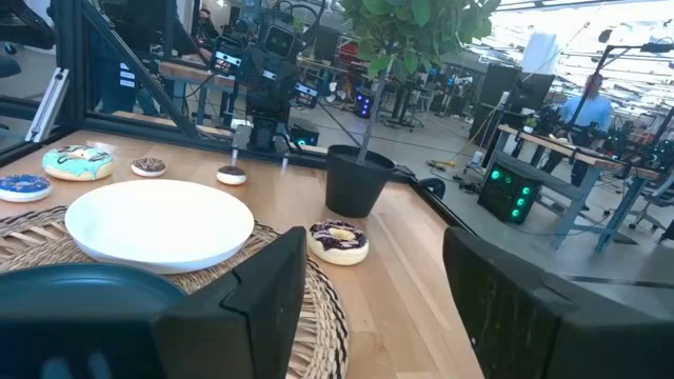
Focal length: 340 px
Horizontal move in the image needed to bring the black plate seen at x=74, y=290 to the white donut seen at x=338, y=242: right.
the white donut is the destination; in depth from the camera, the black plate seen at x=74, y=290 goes farther
